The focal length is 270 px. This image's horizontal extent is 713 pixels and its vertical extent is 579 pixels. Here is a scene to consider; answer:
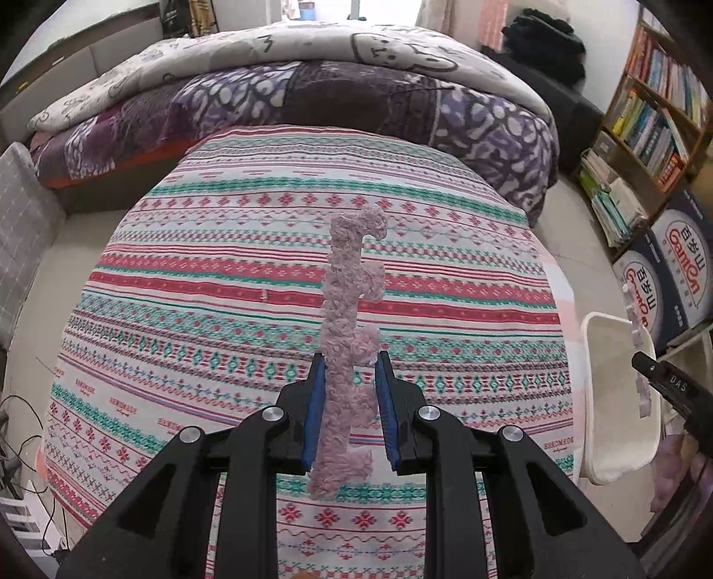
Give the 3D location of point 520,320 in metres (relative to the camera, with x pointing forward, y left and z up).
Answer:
(0.243, -0.174, -0.026)

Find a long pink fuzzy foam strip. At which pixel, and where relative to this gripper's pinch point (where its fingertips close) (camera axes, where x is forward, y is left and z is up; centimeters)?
(350,312), offset (-1.5, 0.0, 2.7)

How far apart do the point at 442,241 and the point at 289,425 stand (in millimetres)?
261

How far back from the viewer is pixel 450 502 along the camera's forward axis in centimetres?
4.5

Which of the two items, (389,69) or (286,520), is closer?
(286,520)

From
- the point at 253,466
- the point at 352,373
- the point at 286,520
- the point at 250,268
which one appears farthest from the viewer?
the point at 250,268

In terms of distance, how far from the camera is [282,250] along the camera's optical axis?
272 millimetres

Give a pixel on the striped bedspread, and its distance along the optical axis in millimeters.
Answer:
(201, 312), 234 millimeters

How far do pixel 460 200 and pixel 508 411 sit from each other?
0.251m

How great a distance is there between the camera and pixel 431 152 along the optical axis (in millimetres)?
383

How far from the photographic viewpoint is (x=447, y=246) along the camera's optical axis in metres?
0.283

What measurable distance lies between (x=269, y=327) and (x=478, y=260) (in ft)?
0.743

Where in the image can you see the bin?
(615, 401)

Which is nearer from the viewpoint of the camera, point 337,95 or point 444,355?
point 444,355

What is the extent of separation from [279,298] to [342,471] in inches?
6.85

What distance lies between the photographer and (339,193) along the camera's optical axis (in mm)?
304

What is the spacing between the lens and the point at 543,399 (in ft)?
0.672

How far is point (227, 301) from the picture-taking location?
24.2cm

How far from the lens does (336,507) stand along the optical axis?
0.162 m

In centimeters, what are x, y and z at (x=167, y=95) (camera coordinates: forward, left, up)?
(38.7, 41.6, 45.3)
